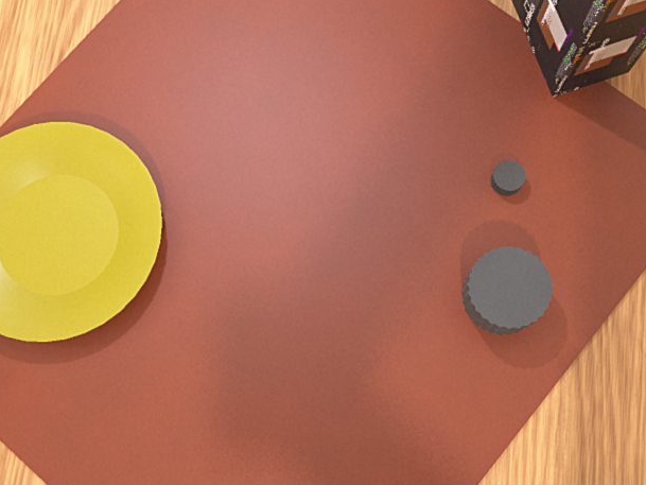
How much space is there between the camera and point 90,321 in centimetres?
52.7

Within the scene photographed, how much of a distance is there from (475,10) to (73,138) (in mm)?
306

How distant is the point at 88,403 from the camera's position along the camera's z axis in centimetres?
53.1

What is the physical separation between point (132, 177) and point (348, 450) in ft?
0.782

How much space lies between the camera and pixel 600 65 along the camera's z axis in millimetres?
540

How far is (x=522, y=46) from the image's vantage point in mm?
582

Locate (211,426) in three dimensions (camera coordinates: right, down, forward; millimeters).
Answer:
(-74, 122, 524)

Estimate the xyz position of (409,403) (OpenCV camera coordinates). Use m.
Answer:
(0.057, 0.107, 0.522)

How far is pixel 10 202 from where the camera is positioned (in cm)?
56.5

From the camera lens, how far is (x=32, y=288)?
1.799 ft

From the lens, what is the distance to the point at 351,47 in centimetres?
58.7

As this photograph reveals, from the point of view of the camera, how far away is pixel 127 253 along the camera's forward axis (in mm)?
545

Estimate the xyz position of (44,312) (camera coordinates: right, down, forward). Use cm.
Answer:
(-19.0, 4.8, 53.7)

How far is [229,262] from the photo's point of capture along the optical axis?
55.1 cm
